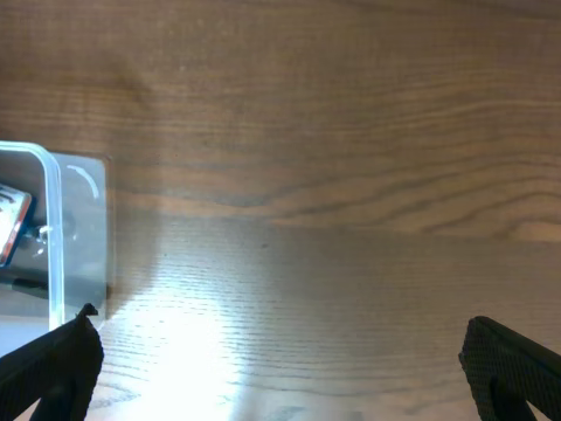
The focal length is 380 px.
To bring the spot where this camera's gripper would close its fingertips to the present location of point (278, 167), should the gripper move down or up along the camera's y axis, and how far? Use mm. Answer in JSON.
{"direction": "up", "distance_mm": 73}

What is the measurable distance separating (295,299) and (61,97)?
0.937ft

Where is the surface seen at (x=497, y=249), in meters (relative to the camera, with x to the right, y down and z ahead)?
(0.197, 0.036, 0.345)

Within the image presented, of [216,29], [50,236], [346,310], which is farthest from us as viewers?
[346,310]

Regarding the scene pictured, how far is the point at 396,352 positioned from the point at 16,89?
1.415 feet

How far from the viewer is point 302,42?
32.9 cm

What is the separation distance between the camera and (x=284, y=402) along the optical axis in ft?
1.217

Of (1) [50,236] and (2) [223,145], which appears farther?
(2) [223,145]

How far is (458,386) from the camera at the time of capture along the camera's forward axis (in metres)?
0.362

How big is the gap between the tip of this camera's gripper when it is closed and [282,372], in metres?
0.299

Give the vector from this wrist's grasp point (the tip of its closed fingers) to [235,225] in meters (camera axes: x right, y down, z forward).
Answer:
(-0.041, -0.021, 0.256)

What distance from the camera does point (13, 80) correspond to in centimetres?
34.3

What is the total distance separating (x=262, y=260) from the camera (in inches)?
13.95

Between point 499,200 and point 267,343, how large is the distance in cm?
25.1

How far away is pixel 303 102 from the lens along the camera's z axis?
335 mm

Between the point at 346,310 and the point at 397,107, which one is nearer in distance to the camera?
the point at 397,107

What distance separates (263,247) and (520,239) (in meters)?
0.234

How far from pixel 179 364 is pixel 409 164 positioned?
0.289 meters

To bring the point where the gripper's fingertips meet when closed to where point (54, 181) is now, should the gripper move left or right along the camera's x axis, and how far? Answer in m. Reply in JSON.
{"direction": "left", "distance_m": 0.156}

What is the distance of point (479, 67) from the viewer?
326mm

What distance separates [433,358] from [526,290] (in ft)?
0.348

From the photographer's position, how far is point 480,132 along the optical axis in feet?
1.091

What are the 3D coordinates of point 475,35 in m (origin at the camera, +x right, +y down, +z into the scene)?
(0.167, -0.150, 0.323)

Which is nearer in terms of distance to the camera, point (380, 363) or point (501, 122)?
point (501, 122)

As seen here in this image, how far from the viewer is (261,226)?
0.350 m

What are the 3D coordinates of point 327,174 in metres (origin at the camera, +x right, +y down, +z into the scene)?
(0.043, -0.032, 0.342)

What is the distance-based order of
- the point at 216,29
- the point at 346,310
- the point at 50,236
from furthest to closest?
the point at 346,310
the point at 216,29
the point at 50,236
